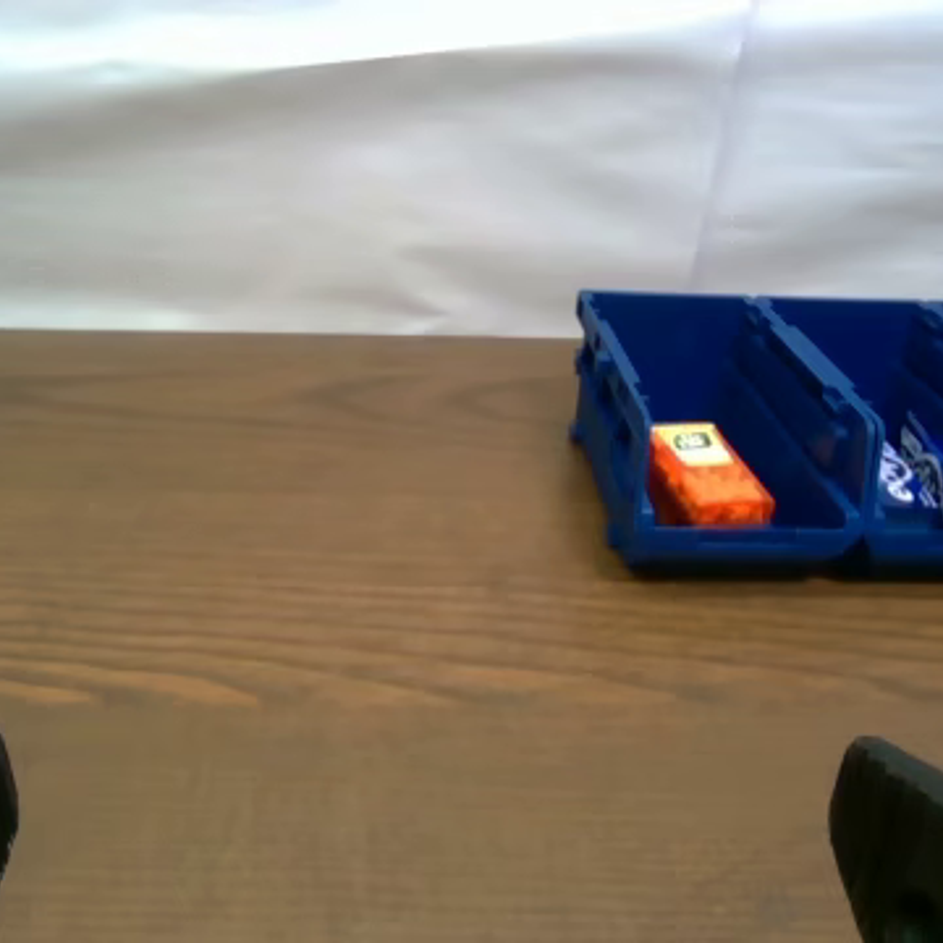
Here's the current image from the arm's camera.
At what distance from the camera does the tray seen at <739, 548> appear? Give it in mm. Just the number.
365
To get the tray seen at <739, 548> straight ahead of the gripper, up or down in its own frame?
down
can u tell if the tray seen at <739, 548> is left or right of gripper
right
